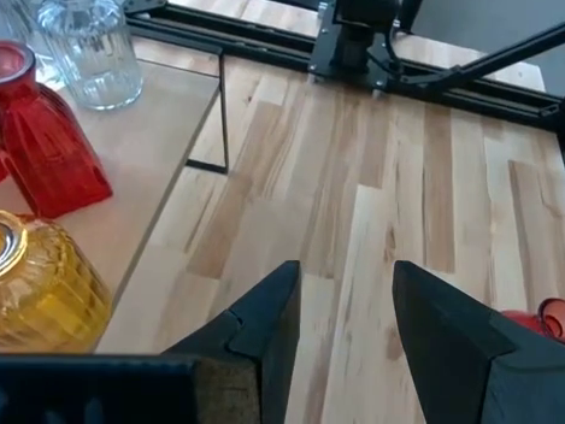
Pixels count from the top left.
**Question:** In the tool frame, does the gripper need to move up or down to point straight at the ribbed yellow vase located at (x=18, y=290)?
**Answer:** Down.

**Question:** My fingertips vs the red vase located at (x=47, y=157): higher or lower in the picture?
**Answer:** Lower.

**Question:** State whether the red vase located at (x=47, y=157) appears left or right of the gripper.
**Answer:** Left.

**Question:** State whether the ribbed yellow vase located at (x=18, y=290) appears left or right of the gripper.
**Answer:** Left.

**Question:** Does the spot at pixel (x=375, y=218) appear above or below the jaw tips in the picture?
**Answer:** Above.

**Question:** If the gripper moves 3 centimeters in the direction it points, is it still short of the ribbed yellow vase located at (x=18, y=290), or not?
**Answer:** Yes.

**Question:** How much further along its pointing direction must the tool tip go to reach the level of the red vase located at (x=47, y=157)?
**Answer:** 14.6 centimeters.

